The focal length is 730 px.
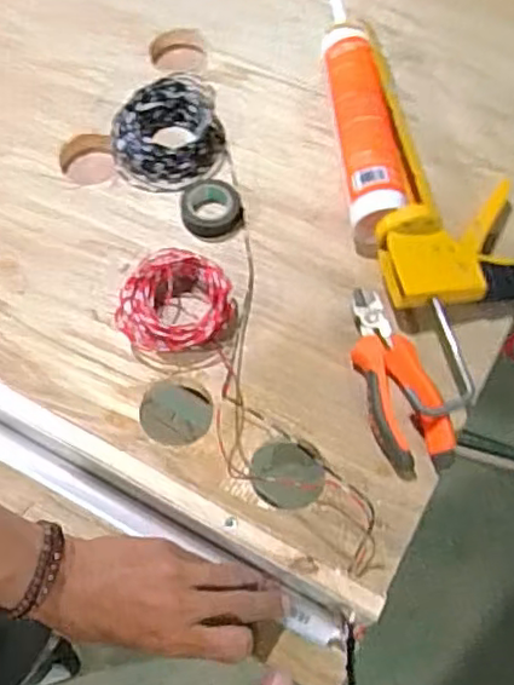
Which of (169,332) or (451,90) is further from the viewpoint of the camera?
(451,90)

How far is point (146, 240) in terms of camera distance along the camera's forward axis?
2.150 ft

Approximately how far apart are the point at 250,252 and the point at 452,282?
16.9 cm

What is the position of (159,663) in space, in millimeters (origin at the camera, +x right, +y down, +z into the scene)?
(-182, 598, 1303)

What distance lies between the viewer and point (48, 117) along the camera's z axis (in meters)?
0.725

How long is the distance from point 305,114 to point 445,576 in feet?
2.926

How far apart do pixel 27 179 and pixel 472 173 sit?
41.3cm

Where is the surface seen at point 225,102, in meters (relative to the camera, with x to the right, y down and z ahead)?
(-0.033, -0.234, 0.739)

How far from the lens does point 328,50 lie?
0.713m

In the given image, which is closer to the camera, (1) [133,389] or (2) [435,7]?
(1) [133,389]

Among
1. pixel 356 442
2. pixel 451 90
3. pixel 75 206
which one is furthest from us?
pixel 451 90

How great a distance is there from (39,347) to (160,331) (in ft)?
0.346

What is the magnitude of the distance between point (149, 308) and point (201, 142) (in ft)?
0.610

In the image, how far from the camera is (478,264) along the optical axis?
1.988 ft

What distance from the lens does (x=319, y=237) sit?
65.9 centimetres

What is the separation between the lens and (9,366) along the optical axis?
58.6 centimetres

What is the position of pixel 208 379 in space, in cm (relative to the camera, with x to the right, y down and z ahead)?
(-4.0, 3.1, 58.9)

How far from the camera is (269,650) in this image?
493mm

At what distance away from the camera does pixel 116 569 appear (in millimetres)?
443

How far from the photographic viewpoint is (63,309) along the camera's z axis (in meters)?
0.618

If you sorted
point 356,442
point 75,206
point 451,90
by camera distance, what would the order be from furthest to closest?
point 451,90, point 75,206, point 356,442

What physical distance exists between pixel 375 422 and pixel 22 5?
603 mm

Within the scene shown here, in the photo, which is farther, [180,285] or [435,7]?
[435,7]
